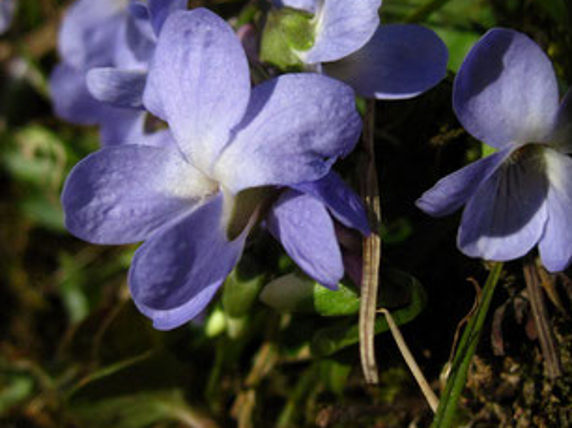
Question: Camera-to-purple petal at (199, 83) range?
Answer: ~7.6 cm.

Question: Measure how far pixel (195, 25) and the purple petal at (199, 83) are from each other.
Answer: ~0.4 cm.

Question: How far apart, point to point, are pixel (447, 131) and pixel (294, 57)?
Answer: ~1.6 cm.

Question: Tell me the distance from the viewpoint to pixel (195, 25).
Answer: ~7.6 cm.

